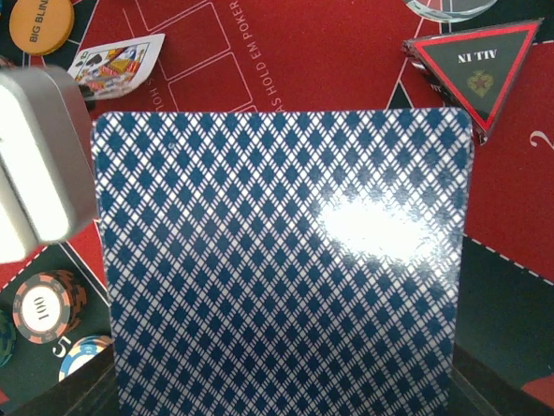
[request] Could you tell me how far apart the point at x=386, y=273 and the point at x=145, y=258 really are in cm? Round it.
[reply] 4 centimetres.
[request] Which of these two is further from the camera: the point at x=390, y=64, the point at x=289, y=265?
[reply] The point at x=390, y=64.
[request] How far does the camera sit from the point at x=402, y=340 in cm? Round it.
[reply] 6 centimetres.
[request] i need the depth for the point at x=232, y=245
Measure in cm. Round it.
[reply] 6 centimetres.
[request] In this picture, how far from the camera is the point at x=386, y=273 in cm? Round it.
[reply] 6 centimetres.
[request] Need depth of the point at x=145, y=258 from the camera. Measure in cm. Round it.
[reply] 6 centimetres.
